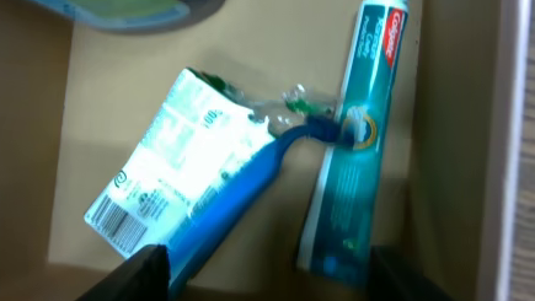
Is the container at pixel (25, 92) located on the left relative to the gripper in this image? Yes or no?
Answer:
yes
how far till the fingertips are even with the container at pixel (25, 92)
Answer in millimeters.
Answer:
102
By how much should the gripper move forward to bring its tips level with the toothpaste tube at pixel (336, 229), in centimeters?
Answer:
6.5
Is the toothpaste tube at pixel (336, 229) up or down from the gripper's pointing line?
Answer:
down
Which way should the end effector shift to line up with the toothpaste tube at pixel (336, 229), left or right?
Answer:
right
